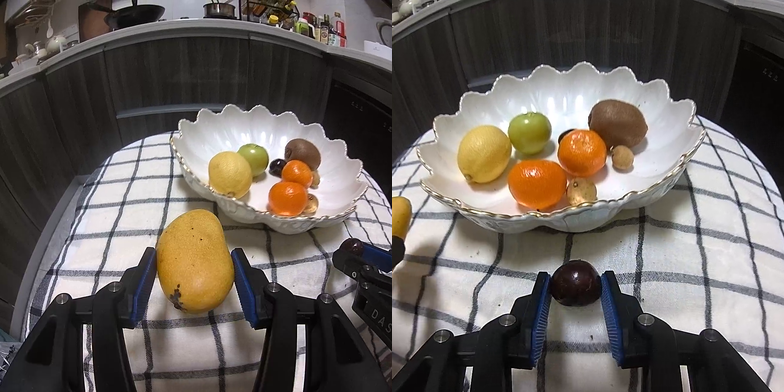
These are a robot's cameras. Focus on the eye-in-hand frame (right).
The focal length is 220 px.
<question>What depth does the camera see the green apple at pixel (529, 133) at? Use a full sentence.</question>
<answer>The distance from the camera to the green apple at pixel (529, 133) comes out to 21.9 centimetres.</answer>
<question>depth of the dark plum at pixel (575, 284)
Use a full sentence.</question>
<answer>The dark plum at pixel (575, 284) sits 10.5 centimetres from the camera.</answer>
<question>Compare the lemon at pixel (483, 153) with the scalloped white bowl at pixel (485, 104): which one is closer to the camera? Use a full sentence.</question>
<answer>Between the lemon at pixel (483, 153) and the scalloped white bowl at pixel (485, 104), the one more in the foreground is the lemon.</answer>
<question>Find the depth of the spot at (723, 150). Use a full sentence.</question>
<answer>Along the camera's viewing axis, the spot at (723, 150) is 27.2 centimetres out.</answer>
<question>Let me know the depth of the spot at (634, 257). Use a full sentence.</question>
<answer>The spot at (634, 257) lies at roughly 16.9 centimetres from the camera.</answer>
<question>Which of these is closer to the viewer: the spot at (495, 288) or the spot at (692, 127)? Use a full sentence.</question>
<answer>Comparing the spot at (495, 288) and the spot at (692, 127), the smaller distance from the camera belongs to the spot at (495, 288).</answer>
